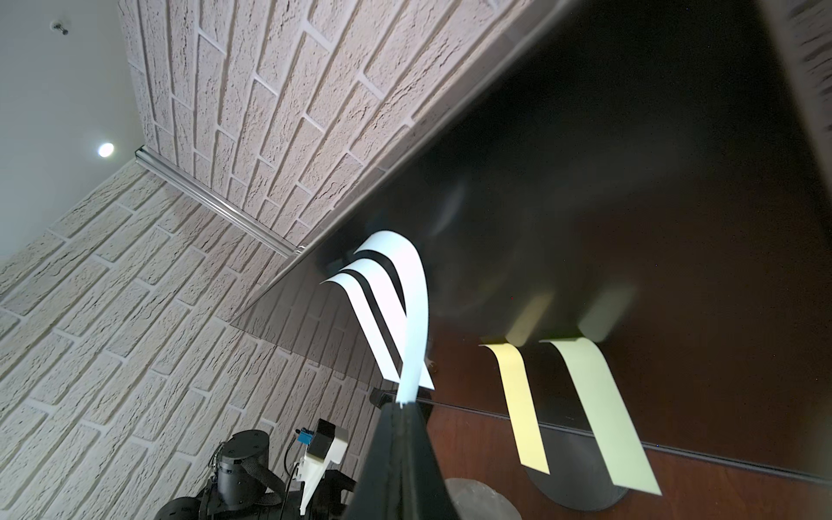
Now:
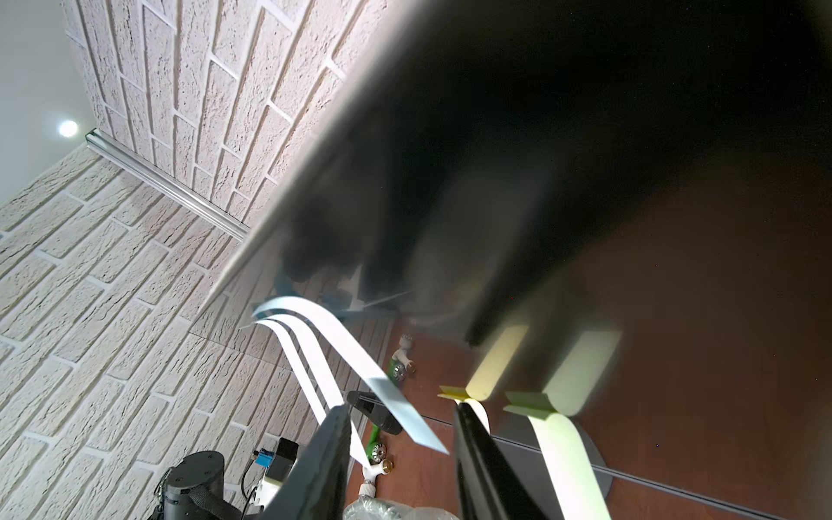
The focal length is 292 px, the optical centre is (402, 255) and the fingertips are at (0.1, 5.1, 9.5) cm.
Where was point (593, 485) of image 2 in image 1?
[610, 392]
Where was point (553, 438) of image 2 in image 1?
[576, 358]
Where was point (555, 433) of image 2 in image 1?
[578, 354]
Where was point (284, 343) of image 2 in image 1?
[353, 296]
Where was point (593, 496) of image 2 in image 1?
[610, 401]
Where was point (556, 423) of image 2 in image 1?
[582, 345]
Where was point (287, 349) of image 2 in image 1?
[356, 301]
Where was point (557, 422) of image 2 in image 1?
[584, 344]
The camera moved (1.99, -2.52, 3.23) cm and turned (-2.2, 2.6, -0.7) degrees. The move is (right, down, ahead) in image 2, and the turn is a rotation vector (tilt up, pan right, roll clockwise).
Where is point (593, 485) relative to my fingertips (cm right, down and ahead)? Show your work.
Match in image 1: (610, 392)
Lens distortion: small
Corrected for the turn = (610, 392) rotated by (2.2, -2.6, 0.7) degrees = (586, 377)
Parallax in y = 377 - 485 = -108 px
Pixels from centre = 377 - 255 = 122 px
Depth = (focal length * move down - pixels from centre * move ahead) / parallax = (292 * (-2.52) - 122 * 3.23) / (-108) = (-735.84 - 394.06) / (-108) = -1129.9 / (-108) = 10.5 cm
Right of the camera ~ 6.9 cm
Down from the camera ~ 7.7 cm
Offset = (right, down, depth) - fingertips = (6.9, 7.7, 10.5) - (0.1, 5.1, 9.5) = (6.8, 2.6, 1.0) cm
Would closing now pinch that exact spot? no
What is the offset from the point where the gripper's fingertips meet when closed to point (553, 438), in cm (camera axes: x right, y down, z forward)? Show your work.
Match in image 1: (576, 358)
Lens distortion: small
Corrected for the turn = (576, 358) rotated by (2.2, -2.6, 0.7) degrees = (555, 345)
Parallax in y = 345 - 438 = -93 px
Pixels from centre = 345 - 255 = 90 px
Depth = (focal length * move down - pixels from centre * move ahead) / parallax = (292 * (-2.52) - 90 * 3.23) / (-93) = (-735.84 - 290.7) / (-93) = -1026.54 / (-93) = 11.0 cm
Right of the camera ~ 5.7 cm
Down from the camera ~ 6.4 cm
Offset = (right, down, depth) - fingertips = (5.7, 6.4, 11.0) - (0.1, 5.1, 9.5) = (5.6, 1.3, 1.5) cm
Would closing now pinch that exact spot? no
